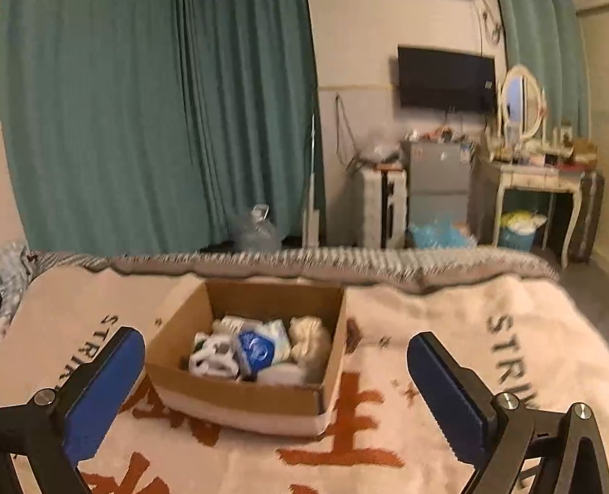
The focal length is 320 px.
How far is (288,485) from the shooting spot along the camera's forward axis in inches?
10.49

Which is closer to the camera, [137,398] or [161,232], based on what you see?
[137,398]

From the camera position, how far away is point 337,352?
34.6 centimetres

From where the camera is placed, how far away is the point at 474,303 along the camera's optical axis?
1.618 ft

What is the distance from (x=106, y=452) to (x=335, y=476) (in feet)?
0.98

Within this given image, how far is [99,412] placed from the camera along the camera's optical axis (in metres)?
0.07

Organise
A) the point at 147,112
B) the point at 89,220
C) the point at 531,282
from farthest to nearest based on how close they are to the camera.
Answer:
1. the point at 147,112
2. the point at 89,220
3. the point at 531,282

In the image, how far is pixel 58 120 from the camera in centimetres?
89.7

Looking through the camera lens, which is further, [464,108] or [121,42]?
[464,108]

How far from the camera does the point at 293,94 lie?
6.637ft

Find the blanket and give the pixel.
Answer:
(457, 357)

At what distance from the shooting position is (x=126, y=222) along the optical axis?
1399mm

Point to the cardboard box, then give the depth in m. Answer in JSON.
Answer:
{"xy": [247, 357], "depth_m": 0.364}

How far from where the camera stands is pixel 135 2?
1.21m

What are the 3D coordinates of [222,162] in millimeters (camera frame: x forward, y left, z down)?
(2248, 603, -634)

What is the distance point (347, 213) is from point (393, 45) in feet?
4.12

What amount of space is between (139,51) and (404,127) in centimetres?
174.1

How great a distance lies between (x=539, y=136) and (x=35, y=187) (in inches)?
116.55

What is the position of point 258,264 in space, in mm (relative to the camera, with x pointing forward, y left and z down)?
(686, 100, 38)
